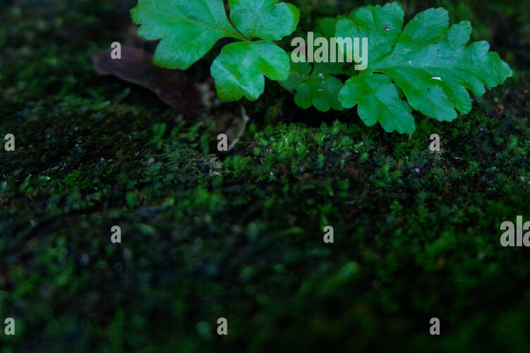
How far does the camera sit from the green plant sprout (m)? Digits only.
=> 0.13
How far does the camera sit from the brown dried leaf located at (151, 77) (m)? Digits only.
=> 0.14
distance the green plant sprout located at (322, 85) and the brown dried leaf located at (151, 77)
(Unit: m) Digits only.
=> 0.03
